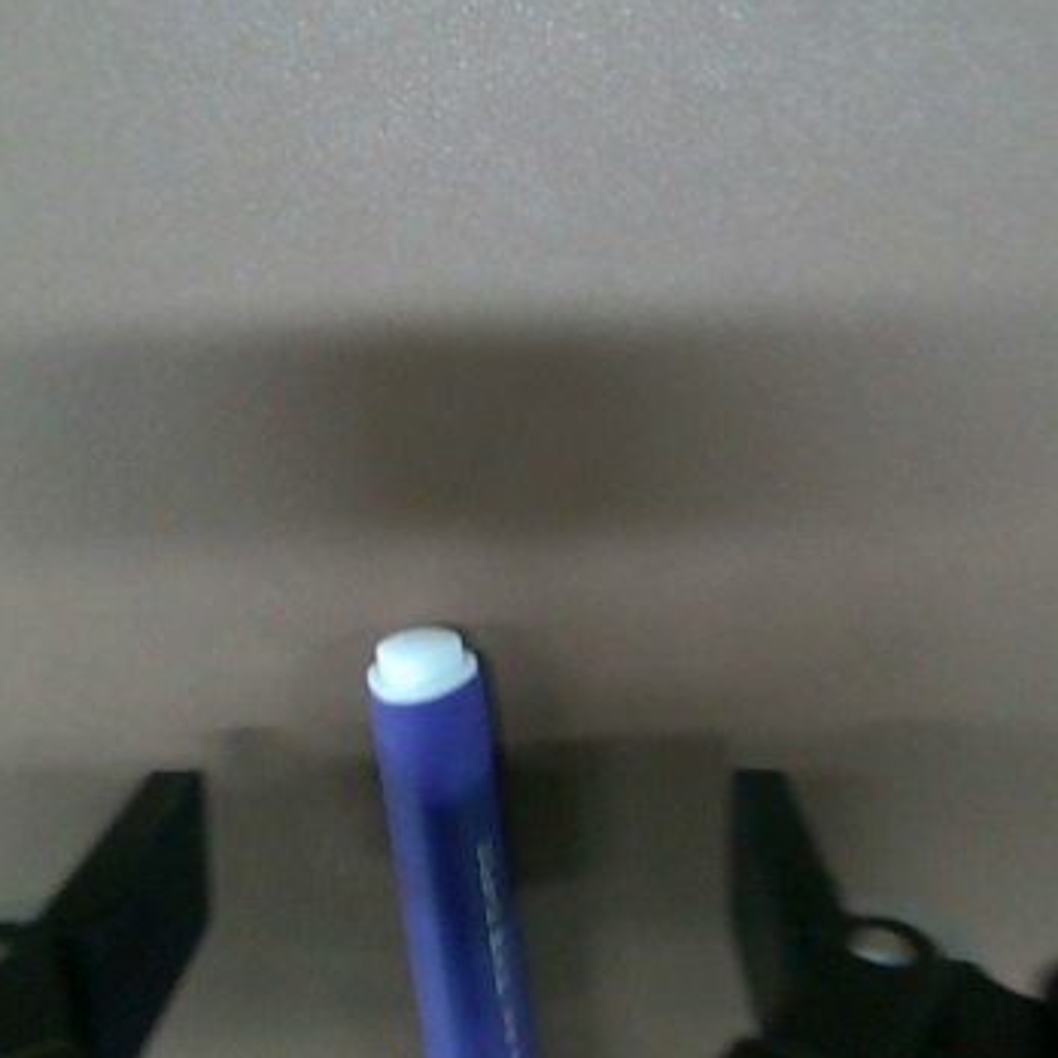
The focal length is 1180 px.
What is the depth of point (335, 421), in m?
0.16
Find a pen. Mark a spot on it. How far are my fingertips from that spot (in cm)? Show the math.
Where the fingertips would meet: pixel (464, 821), depth ≈ 16.4 cm
Pen: pixel (460, 849), depth ≈ 15.7 cm
Ahead = object depth − fingertip depth = 15.7 − 16.4 = -0.7 cm
Right of the fingertips ≈ 0.0 cm
Down from the fingertips ≈ 0.1 cm
Total distance = √(ahead² + right² + down²) = √((-0.7)² + 0.0² + 0.1²) = 0.7 cm
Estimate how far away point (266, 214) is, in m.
0.15
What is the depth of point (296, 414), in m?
0.16
